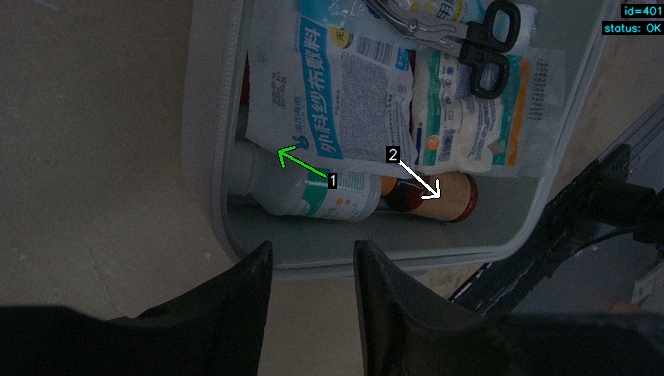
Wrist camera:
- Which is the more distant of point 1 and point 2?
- Point 2.
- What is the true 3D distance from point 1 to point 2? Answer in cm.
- About 13.6 cm.
